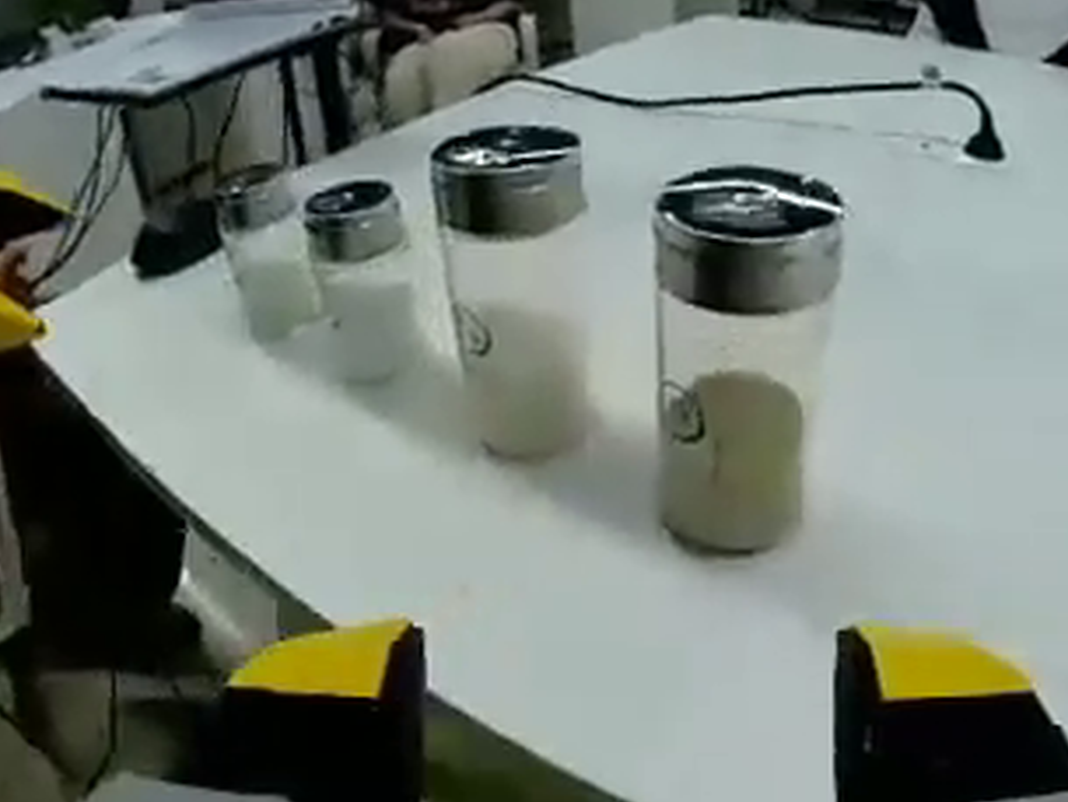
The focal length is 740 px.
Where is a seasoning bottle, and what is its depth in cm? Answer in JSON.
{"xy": [744, 232], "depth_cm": 20.2}
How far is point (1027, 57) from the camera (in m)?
1.067
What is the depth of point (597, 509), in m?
0.280
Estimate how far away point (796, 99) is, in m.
0.789
